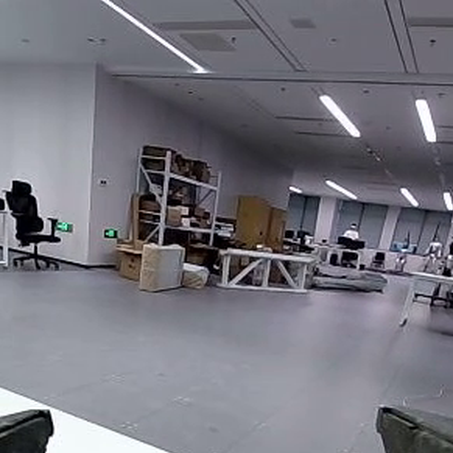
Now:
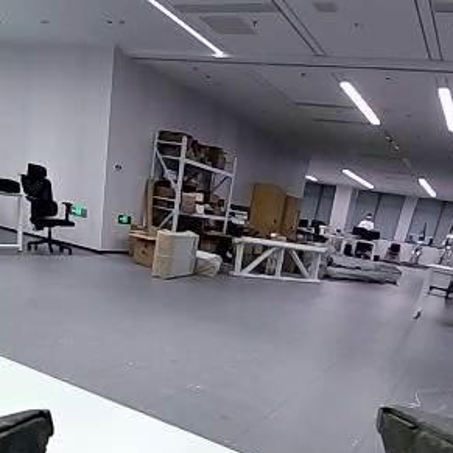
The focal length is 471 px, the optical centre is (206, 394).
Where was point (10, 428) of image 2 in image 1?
on the gripper
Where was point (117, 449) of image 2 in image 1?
out of view
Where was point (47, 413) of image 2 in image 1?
on the gripper
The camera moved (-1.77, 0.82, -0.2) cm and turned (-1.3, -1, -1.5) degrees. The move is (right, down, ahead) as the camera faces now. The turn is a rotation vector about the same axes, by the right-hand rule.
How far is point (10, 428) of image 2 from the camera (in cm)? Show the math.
Match in image 1: it moves with the camera, so can't triangulate
Depth by eye ≈ 8.5 cm
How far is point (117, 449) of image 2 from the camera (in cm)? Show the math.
Match in image 1: out of view, so can't triangulate
Depth by eye ≈ 48.0 cm
